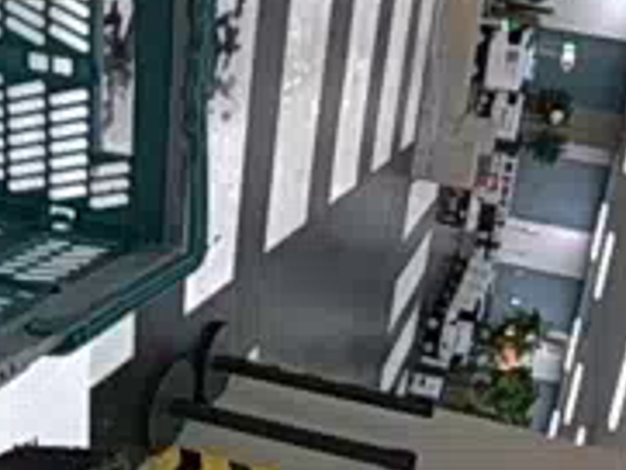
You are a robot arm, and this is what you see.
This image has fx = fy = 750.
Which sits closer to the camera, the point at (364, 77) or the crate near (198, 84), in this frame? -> the crate near (198, 84)
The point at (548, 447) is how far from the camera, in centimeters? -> approx. 298.9cm
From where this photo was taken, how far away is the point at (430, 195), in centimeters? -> approx. 831.5cm
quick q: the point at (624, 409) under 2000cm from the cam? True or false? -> true
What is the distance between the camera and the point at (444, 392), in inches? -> approx. 389.7in
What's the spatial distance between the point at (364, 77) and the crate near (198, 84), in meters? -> approx. 4.109m
